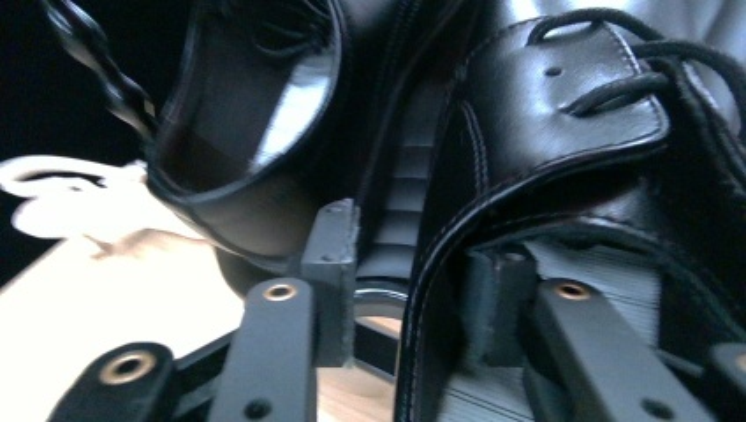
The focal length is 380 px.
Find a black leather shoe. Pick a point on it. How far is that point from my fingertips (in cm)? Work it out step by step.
Where the fingertips would meet: at (402, 239), depth ≈ 11.2 cm
Black leather shoe: at (299, 150), depth ≈ 13.3 cm
Ahead = object depth - fingertip depth = 13.3 - 11.2 = 2.1 cm
Right of the fingertips ≈ -3.4 cm
Down from the fingertips ≈ -3.0 cm
Total distance = √(ahead² + right² + down²) = √(2.1² + (-3.4)² + (-3.0)²) = 5.0 cm
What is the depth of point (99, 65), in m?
0.150
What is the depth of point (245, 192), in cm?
12.9
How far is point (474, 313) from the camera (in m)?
0.082
